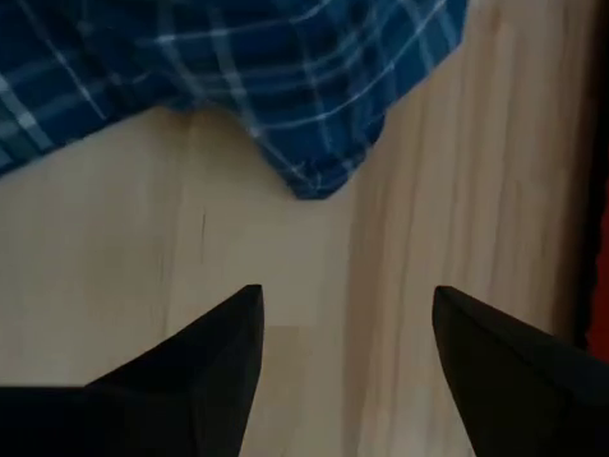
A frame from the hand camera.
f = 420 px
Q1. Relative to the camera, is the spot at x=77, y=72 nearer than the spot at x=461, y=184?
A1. yes

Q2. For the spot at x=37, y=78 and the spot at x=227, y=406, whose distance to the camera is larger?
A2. the spot at x=37, y=78

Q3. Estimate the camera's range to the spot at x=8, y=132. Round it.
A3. approx. 18 centimetres

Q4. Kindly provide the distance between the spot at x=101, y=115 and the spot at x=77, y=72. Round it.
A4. approx. 2 centimetres

